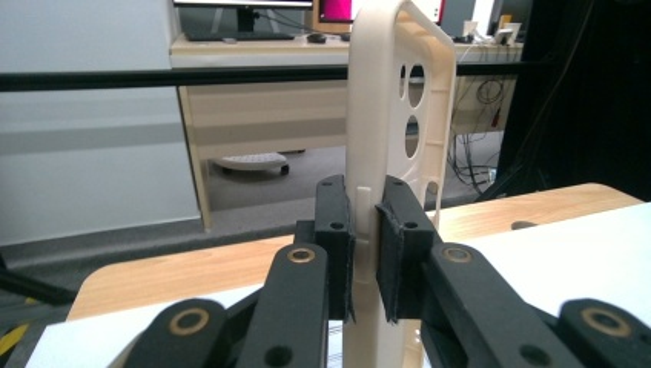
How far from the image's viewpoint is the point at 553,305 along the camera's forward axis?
0.314 metres

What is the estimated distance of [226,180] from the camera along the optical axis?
6.121 ft

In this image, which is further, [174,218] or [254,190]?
[254,190]

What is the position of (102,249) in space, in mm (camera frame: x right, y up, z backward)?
(-873, -255, -1284)

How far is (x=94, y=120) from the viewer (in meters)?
1.113

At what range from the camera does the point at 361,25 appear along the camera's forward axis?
0.248 ft

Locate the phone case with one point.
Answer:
(389, 115)

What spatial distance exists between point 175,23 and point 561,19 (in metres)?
1.478

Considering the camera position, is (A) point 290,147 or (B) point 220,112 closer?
(B) point 220,112

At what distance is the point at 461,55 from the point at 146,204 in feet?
4.676

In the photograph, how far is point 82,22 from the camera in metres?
0.979

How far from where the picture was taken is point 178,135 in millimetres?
1219

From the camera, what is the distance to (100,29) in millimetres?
999

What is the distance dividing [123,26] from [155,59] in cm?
12.0

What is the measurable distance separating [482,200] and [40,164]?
1746 millimetres

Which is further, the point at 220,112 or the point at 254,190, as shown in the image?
the point at 254,190

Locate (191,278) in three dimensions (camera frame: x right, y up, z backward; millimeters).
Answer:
(-149, -104, -364)

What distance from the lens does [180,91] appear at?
1182 mm
